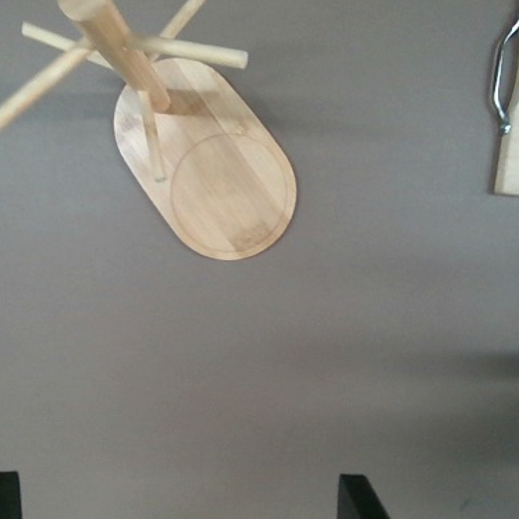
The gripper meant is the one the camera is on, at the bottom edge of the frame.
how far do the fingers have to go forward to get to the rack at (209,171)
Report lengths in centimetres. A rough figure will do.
roughly 41 cm
